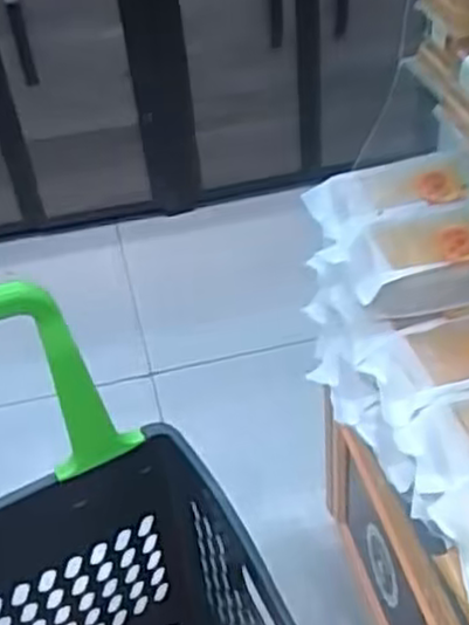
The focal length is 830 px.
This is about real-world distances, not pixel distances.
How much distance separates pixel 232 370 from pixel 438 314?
1194 millimetres

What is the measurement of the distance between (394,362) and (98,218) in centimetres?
212.6

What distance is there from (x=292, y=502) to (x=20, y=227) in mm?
1508

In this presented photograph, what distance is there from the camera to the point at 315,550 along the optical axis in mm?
1641

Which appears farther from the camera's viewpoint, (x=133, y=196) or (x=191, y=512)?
(x=133, y=196)

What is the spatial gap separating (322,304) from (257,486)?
0.798 metres

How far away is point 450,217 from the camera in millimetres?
1059

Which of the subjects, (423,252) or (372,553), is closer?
(423,252)

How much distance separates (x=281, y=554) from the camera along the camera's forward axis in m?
1.663

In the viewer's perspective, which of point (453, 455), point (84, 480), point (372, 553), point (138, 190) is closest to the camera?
point (453, 455)

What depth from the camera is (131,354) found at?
2.181 metres

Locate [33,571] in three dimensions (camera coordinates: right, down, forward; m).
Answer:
(-0.229, 0.295, 0.948)

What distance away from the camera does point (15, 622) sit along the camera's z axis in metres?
0.961

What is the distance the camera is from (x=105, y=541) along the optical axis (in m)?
0.982

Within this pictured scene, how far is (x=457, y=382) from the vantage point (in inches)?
35.27

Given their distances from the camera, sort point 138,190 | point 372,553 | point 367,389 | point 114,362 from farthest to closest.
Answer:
point 138,190 → point 114,362 → point 372,553 → point 367,389

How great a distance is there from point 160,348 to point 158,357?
0.050m

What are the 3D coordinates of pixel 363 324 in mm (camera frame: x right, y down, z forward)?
(158, 15, 1020)

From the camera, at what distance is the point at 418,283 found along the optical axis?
3.220ft

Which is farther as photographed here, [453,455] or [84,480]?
[84,480]

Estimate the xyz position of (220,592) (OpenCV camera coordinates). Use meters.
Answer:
(-0.018, 0.343, 1.001)

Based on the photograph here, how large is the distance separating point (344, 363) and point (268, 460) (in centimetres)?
88.2

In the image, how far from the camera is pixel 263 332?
2.260 meters
